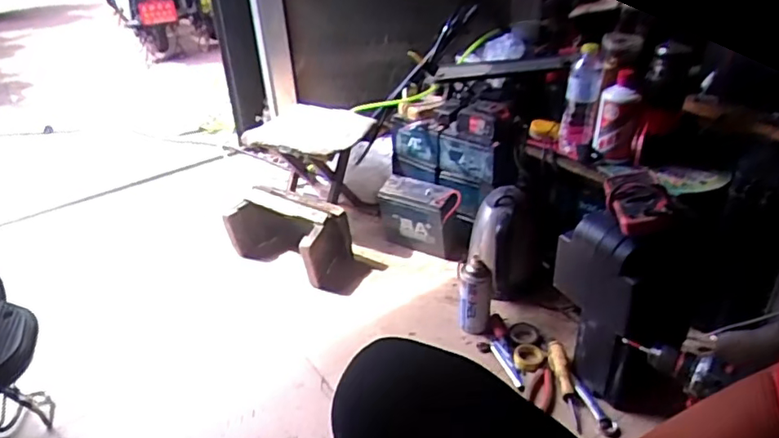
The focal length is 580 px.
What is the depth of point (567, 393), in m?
1.073
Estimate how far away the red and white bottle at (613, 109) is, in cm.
121.7
